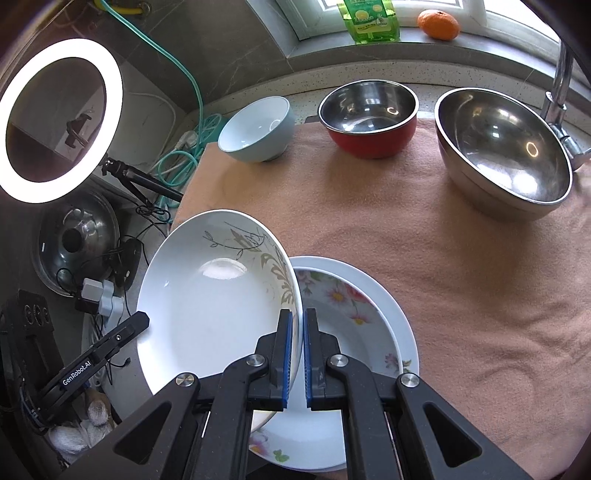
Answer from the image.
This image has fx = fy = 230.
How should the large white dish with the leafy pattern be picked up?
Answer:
Grip its rim gently and lift slowly.
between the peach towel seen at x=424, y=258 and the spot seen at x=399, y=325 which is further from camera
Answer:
The peach towel.
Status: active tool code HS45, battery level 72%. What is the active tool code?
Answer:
It's HS45.
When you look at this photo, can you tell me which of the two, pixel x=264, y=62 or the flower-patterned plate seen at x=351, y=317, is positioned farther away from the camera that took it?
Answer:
Pixel x=264, y=62.
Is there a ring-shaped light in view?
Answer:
Yes, there is.
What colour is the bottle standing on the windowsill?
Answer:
The bottle is green.
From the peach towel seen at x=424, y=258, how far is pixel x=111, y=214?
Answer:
Approx. 71.1 cm.
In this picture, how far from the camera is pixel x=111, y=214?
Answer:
Approx. 47.9 cm.
